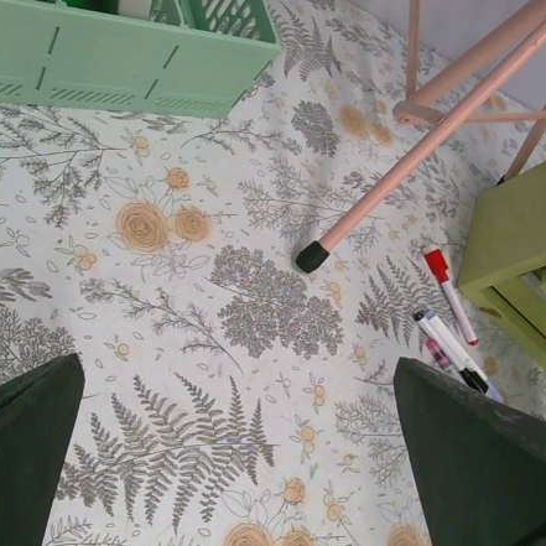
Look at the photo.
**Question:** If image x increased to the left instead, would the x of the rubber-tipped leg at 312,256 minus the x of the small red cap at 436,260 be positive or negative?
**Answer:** positive

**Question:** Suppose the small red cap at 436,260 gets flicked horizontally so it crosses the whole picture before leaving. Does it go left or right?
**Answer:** left

